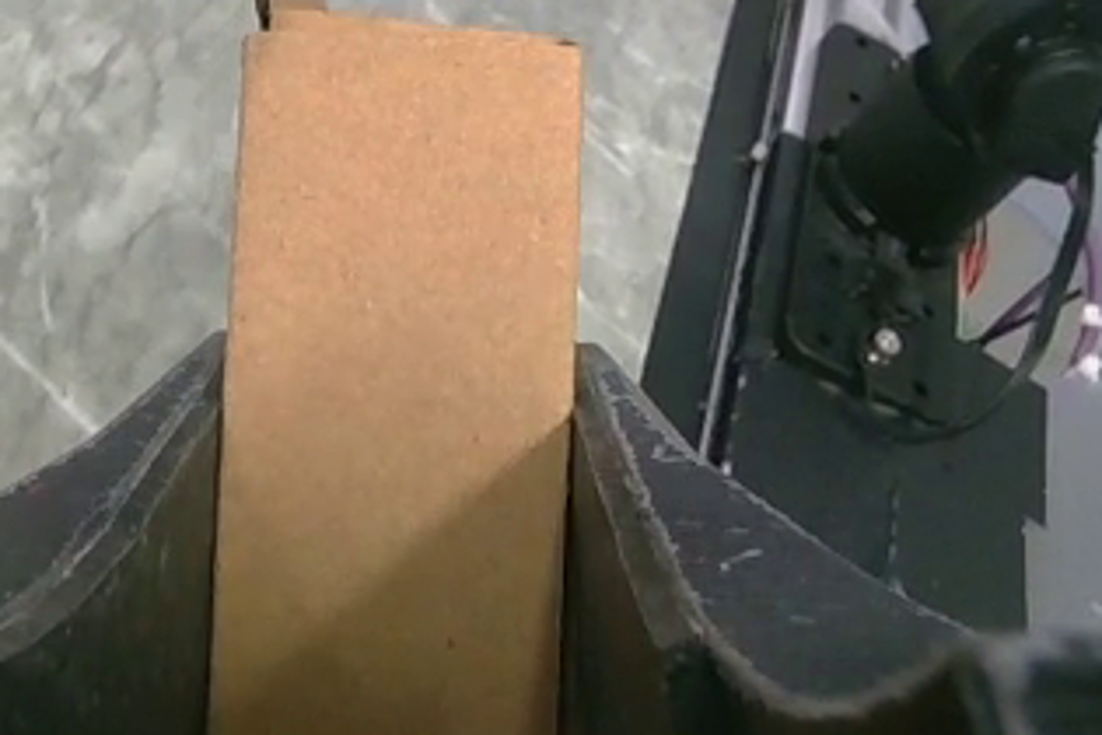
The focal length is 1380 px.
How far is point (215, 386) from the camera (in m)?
0.126
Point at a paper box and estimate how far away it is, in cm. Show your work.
Position in the image: (404, 302)
Edge pixels: (223, 384), (573, 393)
Apparent size = sqrt((573 - 223)^2 + (393 - 384)^2) = 350 px
Physical size: about 3.0 cm
Depth = focal length * physical size / apparent size = 1380 * 3.0 / 350 = 11.8 cm
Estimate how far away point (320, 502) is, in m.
0.117
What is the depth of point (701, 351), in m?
0.475
